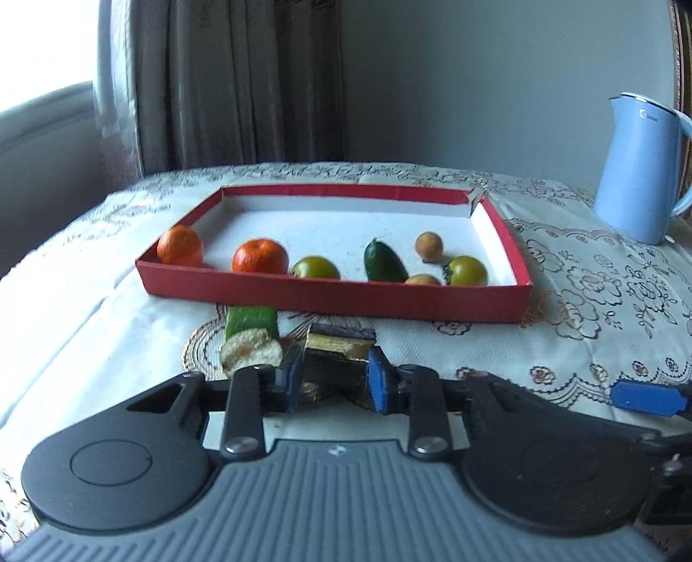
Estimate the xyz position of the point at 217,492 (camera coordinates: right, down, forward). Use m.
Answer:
(-0.022, 0.040, 0.046)

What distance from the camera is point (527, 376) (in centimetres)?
17.3

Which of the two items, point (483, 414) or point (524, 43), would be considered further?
point (524, 43)

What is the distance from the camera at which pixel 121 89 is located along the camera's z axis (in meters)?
0.530

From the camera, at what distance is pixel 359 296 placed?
21.3cm

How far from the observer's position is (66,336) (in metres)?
0.202

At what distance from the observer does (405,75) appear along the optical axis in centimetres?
100.0

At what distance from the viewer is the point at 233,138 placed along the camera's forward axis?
809 mm

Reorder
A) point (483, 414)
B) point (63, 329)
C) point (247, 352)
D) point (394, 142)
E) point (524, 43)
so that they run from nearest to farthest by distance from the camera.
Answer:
point (483, 414) < point (247, 352) < point (63, 329) < point (524, 43) < point (394, 142)

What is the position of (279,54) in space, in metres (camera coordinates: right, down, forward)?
(-0.199, -0.751, 0.903)

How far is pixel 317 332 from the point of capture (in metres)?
0.148

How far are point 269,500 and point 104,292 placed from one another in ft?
0.985

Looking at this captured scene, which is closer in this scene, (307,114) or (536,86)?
(536,86)

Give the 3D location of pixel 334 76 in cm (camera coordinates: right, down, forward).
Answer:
(-1.4, -78.6, 110.6)

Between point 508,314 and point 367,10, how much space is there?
1.259 metres

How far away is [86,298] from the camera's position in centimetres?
24.6

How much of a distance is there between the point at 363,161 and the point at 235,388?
129.0 centimetres

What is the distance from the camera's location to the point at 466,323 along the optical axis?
221mm

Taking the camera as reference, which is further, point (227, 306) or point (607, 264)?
point (607, 264)

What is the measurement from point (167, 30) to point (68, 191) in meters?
0.476

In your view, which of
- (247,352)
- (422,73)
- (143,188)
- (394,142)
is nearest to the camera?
(247,352)

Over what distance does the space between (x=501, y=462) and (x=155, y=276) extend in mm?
259

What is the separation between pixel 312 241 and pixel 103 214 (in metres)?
0.408
